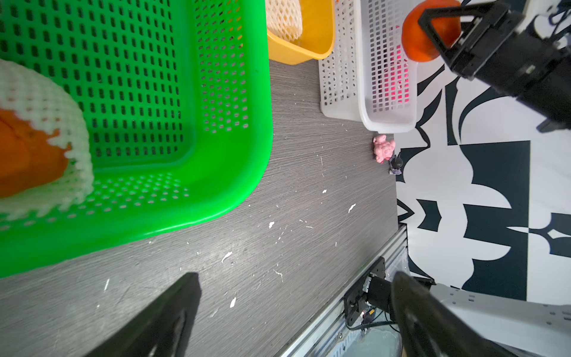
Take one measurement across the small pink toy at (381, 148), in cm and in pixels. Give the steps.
True size: about 6.2 cm
Endpoints: (373, 151), (395, 144)
Size in pixels = sqrt((395 - 373)^2 + (151 - 144)^2) = 23 px
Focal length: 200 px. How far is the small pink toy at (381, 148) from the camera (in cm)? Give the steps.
Distance from the camera = focal length * true size / size in pixels = 200 * 6.2 / 23 = 53.9 cm
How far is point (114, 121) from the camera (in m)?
0.178
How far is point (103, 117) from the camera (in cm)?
17.0
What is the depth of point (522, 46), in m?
0.229
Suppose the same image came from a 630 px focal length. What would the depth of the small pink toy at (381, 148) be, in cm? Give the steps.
Distance from the camera = focal length * true size / size in pixels = 630 * 6.2 / 23 = 169.8 cm
